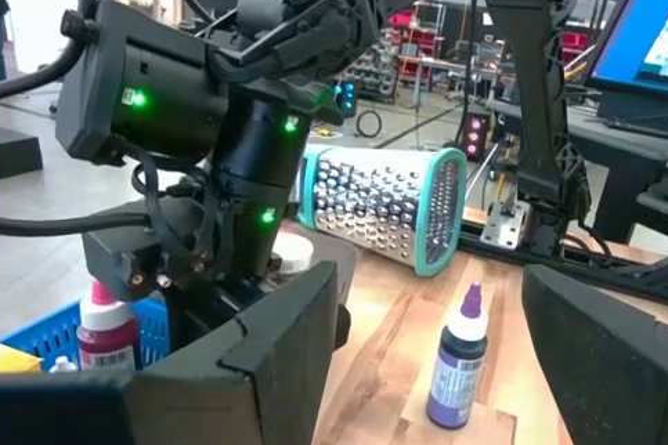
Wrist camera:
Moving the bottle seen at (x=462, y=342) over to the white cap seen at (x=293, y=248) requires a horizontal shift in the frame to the left.
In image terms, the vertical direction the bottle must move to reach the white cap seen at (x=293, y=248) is up.
